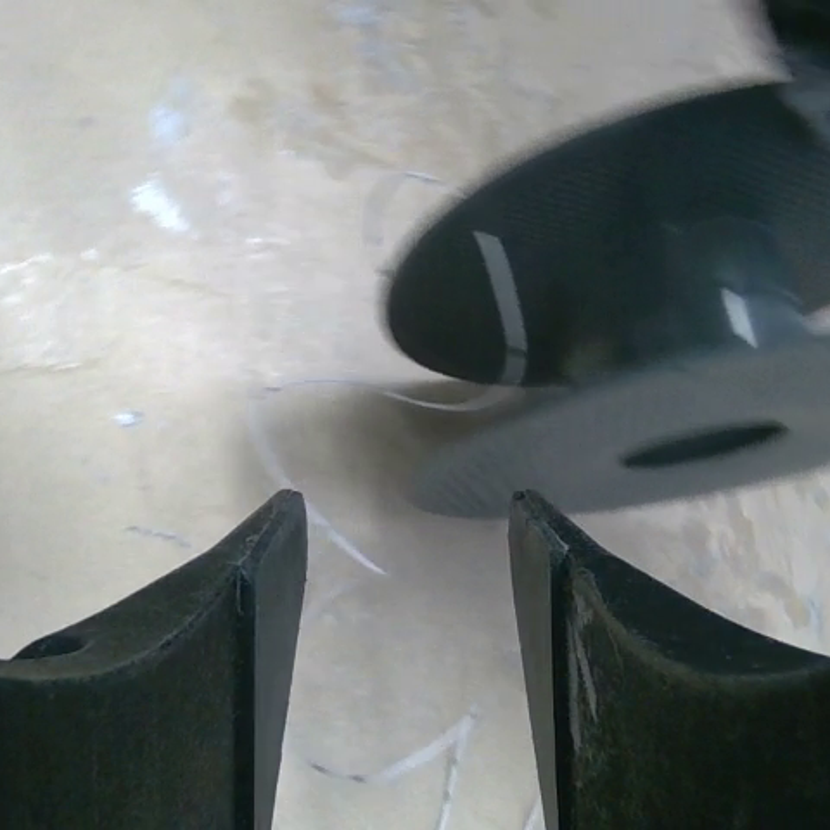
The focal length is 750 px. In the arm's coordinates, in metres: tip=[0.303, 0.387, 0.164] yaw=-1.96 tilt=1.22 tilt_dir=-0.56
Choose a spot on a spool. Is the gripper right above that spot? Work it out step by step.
Spool: at (618, 284)
Spot straight below the gripper: (244, 570)
Offset right in the image ≈ 0.073 m
Offset up in the image ≈ 0.071 m
Image right, in the arm's axes = (cos(yaw), sin(yaw)) = (cos(-1.96), sin(-1.96)) = (-0.379, -0.925)
Image up, in the arm's axes = (-sin(yaw), cos(yaw)) = (0.925, -0.379)
Move = offset right * image right + offset up * image up = 0.073 * (-0.379, -0.925) + 0.071 * (0.925, -0.379) = (0.038, -0.094) m
Goal = tip + move = (0.303, 0.387) + (0.038, -0.094) = (0.341, 0.293) m
Length of the move = sqrt(0.038^2 + (-0.094)^2) = 0.101 m
Lined up (within 0.02 m)? 0.101 >= 0.02, so no
